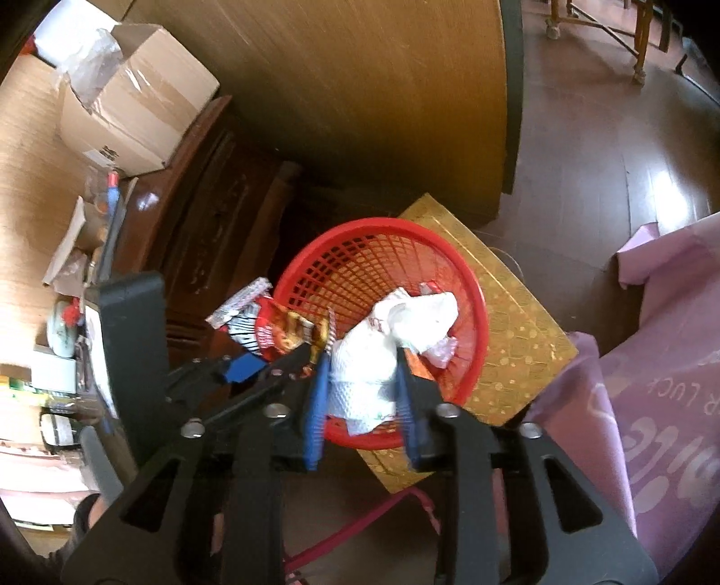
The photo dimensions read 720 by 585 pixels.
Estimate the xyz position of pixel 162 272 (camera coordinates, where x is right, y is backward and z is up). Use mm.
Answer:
(-289, -325, 24)

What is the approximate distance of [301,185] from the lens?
53.2 cm

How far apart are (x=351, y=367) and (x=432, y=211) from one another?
37.5cm

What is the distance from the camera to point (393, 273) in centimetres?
33.4

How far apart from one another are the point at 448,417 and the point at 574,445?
0.269m

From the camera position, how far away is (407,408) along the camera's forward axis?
0.083 m

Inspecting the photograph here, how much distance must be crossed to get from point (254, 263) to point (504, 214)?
539 mm

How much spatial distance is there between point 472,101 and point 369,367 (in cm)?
34.4

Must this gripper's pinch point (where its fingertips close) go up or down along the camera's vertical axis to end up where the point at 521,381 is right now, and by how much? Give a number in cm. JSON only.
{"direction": "down", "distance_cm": 9.2}

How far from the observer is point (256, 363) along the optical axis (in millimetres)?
193

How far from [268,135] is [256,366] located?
1.724 ft

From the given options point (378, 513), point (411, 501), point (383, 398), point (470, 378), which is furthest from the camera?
point (411, 501)

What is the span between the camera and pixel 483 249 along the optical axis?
1.265ft

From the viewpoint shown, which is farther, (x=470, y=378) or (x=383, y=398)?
(x=470, y=378)

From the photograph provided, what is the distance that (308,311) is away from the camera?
1.013ft

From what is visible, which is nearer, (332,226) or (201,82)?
(201,82)

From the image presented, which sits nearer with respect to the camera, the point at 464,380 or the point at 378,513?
the point at 464,380

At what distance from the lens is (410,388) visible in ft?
0.294

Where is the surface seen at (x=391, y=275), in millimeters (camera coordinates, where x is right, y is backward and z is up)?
(37, -337, 16)

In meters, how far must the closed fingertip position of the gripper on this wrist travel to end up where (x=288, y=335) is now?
0.090

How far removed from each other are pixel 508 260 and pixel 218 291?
56.8 centimetres

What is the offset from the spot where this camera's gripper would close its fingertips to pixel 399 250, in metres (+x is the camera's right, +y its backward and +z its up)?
(0.039, -0.159, 0.076)

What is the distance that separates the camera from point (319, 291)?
316 mm

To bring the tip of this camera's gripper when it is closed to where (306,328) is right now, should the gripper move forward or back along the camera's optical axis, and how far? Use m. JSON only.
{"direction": "forward", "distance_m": 0.076}

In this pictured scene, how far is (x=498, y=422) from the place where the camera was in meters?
0.317

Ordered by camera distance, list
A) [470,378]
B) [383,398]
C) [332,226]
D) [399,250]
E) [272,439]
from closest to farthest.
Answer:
[272,439], [383,398], [470,378], [399,250], [332,226]

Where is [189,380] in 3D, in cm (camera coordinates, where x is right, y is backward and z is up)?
(-11.5, -15.1, -6.1)
